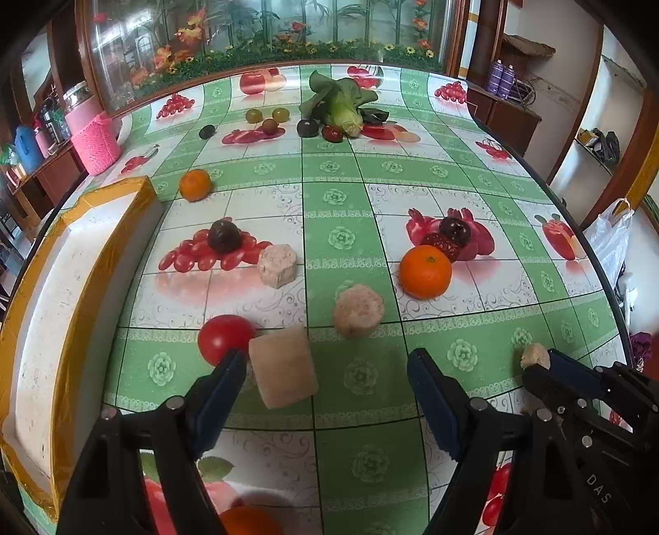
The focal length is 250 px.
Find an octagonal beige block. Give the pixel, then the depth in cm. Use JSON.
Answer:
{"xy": [276, 264], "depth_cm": 15.3}

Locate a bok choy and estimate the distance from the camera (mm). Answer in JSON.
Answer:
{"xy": [342, 105], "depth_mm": 265}

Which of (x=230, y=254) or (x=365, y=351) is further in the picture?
(x=230, y=254)

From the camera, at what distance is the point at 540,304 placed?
15.8cm

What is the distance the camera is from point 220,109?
0.36 meters

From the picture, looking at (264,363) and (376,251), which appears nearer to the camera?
(264,363)

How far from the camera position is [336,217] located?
0.654ft

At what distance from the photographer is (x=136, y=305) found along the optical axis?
153 millimetres

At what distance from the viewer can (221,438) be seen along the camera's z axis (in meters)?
0.11

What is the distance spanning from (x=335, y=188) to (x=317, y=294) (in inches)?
4.39

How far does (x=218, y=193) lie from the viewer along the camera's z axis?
0.719 feet

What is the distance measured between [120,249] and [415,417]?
22.8 cm

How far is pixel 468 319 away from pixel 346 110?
0.28m

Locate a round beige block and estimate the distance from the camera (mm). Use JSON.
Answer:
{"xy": [358, 310], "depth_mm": 141}

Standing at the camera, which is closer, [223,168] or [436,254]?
[436,254]

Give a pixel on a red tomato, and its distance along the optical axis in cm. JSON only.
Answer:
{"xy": [224, 338], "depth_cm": 11.9}

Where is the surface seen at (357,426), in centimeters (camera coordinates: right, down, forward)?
(1.7, 7.6, 11.9)

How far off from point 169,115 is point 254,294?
19.37 inches

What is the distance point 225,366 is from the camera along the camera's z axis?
91 mm

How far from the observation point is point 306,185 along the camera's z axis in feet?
0.73

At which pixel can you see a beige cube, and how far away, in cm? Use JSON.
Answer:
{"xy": [283, 372], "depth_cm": 10.5}

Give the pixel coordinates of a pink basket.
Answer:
(95, 142)

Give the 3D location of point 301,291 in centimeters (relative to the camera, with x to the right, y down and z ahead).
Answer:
(-1.6, 0.5, 16.3)
